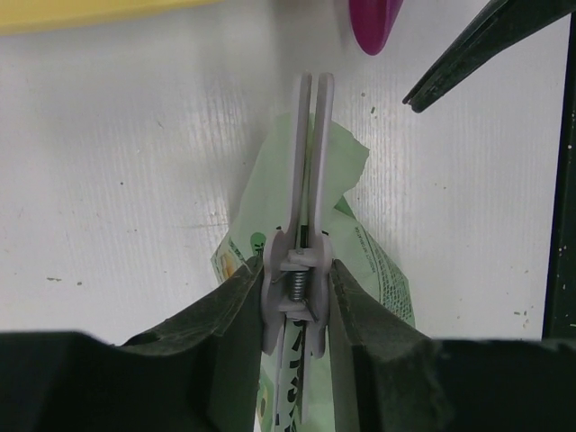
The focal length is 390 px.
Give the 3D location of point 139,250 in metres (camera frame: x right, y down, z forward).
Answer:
(-0.111, 0.026, 0.299)

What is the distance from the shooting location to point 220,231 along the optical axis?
0.980ft

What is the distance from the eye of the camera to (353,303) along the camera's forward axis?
3.75 inches

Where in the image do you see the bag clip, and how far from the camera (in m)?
(321, 135), 0.145 m

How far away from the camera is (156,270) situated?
30.3 centimetres

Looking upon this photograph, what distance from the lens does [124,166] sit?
28.3 centimetres

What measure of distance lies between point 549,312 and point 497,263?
7.6 centimetres

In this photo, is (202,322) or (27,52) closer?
(202,322)

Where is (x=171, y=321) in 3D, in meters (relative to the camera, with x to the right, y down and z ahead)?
(-0.026, 0.024, 0.088)

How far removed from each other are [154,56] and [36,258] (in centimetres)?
17.1

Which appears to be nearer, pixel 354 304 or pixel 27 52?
pixel 354 304

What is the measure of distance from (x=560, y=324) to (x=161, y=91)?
387 millimetres

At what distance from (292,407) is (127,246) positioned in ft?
0.647

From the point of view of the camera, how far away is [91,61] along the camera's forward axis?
0.870ft

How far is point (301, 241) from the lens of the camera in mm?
148

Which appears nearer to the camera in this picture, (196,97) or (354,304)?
(354,304)

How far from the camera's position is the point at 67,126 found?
10.80 inches

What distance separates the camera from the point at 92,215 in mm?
290
